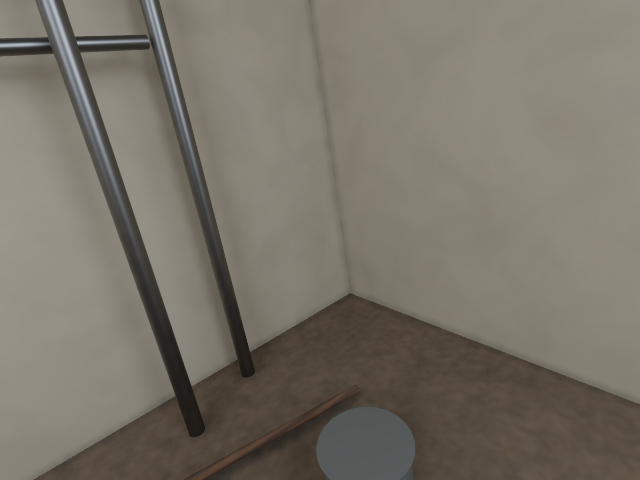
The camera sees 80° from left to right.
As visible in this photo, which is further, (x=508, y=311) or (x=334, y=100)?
(x=334, y=100)

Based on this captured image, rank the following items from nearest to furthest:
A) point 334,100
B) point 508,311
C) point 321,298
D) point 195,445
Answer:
point 195,445, point 508,311, point 334,100, point 321,298

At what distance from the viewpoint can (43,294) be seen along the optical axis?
147.2 centimetres

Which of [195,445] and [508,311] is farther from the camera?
[508,311]

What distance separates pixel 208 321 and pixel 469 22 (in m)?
1.750

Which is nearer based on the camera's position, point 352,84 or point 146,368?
point 146,368

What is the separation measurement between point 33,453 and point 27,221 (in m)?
0.939

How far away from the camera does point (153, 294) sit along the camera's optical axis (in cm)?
141.1

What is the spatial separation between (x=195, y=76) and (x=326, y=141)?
2.689 feet

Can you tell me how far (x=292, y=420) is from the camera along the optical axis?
1.564 m

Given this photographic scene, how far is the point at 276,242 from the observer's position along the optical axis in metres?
2.140

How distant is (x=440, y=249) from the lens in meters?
1.913

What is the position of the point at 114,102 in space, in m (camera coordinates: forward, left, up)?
(1.517, 0.813, 0.544)

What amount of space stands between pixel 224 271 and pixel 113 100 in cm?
82.7

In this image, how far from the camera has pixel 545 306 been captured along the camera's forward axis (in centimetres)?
160.3

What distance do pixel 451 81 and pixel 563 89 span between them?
42.5 cm

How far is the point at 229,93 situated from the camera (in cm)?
181.8

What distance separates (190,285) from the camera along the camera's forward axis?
1.853m

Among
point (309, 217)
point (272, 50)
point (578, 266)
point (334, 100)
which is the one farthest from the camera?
point (309, 217)

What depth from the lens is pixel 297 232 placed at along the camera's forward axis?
222.5 cm

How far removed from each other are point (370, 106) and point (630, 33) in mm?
1049

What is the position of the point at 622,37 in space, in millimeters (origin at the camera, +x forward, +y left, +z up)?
(1144, -902, 604)

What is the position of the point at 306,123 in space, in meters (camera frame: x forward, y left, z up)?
(2.136, 0.075, 0.649)
